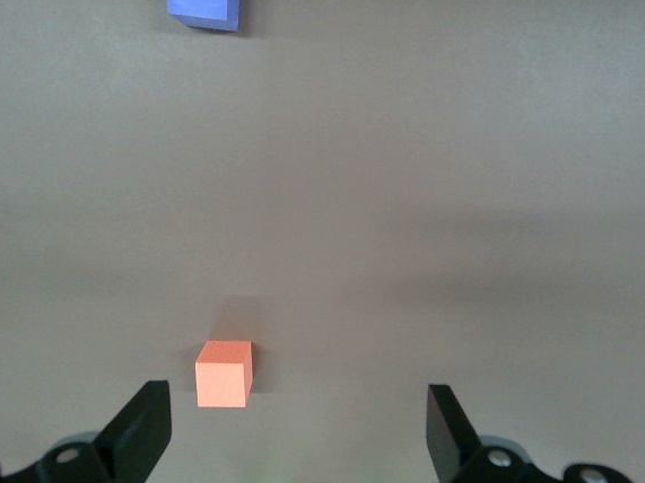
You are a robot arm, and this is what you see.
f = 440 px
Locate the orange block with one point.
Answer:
(x=224, y=375)
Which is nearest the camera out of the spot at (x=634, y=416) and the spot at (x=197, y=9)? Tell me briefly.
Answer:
The nearer one is the spot at (x=197, y=9).
